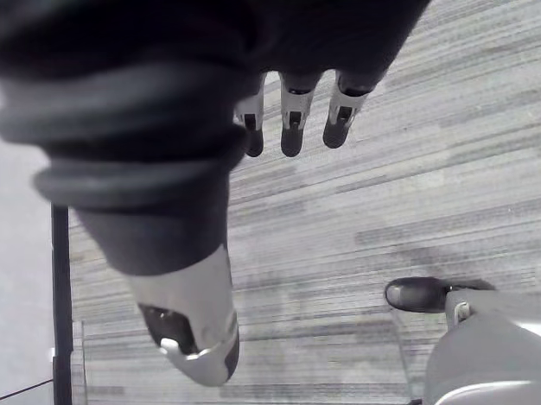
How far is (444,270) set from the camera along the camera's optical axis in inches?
20.93

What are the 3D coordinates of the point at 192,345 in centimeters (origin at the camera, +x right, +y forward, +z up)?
(-2.2, 7.3, -4.1)

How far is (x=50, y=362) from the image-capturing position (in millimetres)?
761

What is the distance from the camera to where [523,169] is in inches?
20.40

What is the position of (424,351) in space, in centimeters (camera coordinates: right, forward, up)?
(30.7, 51.5, -29.8)

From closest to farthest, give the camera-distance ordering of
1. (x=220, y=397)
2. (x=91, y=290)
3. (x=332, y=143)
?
1. (x=332, y=143)
2. (x=220, y=397)
3. (x=91, y=290)

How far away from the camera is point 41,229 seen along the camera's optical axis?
33.39 inches

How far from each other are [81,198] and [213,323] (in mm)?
46

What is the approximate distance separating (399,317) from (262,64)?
2.019ft

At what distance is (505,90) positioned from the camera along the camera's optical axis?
553 millimetres

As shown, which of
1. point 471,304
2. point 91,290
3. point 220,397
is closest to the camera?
point 471,304

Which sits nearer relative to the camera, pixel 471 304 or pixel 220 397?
pixel 471 304

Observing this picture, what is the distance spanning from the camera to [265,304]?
649 millimetres

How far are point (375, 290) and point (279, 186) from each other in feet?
1.107

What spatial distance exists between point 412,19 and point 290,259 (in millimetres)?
612

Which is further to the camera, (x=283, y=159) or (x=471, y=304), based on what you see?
(x=283, y=159)

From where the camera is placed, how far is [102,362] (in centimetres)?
83.0

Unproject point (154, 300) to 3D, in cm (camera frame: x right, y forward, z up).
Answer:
(-3.0, 6.5, -2.5)

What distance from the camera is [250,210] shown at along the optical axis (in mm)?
716

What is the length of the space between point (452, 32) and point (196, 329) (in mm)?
805

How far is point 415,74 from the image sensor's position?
2.034ft

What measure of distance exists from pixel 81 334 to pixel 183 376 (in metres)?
0.443
